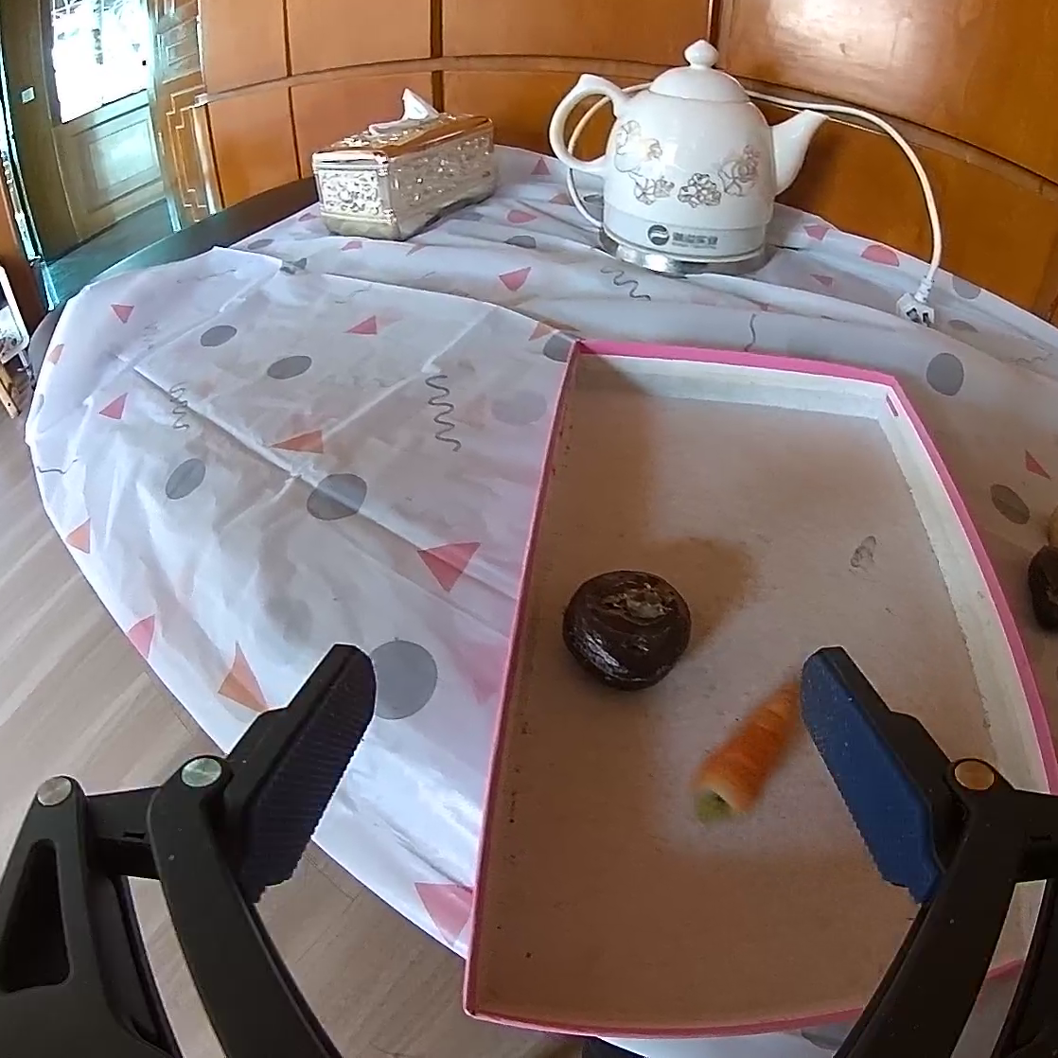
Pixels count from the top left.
Measured horizontally, which side edge of the photo is a shorter distance from the white ceramic electric kettle: right or left?
right
Should the robot plan a wider path for the woven tissue box at pixel column 388, row 180 than for the dark round brown fruit at pixel column 625, row 620?
yes
If a loop walks image rows from top to bottom, which of the white ceramic electric kettle or the dark round brown fruit at pixel column 625, row 620 does it hit first?
the white ceramic electric kettle
Suppose two grippers wait at opposite side edges of the image. Which one, left or right, has the longer reach to the white ceramic electric kettle?
left
If a photographer sorted just the white ceramic electric kettle and the dark round brown fruit at pixel column 625, row 620 into near and far layers, would the dark round brown fruit at pixel column 625, row 620 go in the foreground or the background?
the foreground
